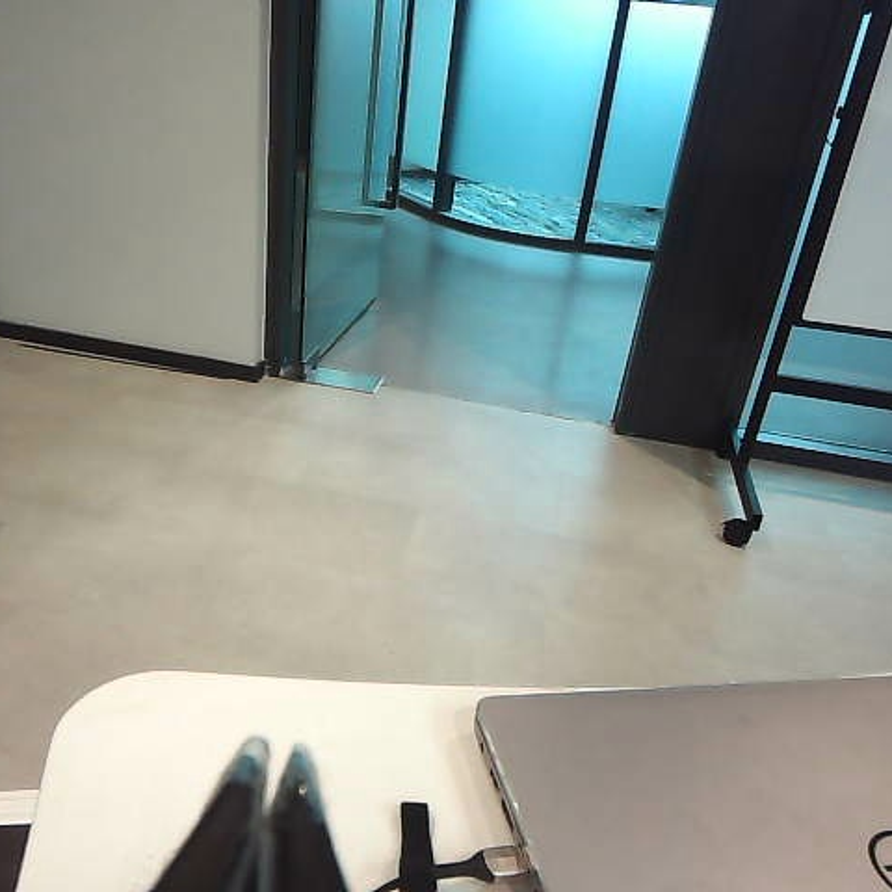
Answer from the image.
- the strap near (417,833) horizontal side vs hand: right
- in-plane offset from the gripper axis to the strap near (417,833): 36 mm to the right and 246 mm down
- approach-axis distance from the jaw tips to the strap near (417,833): 177 mm
